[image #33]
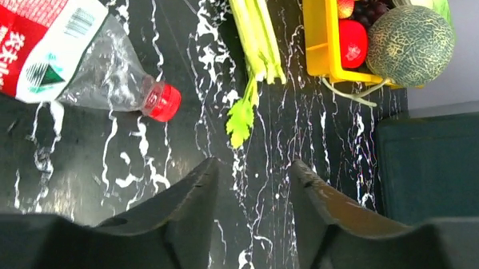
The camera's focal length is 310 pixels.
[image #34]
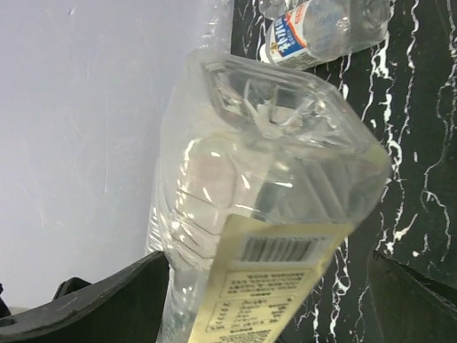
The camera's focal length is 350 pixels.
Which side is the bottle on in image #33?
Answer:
Left.
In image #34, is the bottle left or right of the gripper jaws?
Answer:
Right.
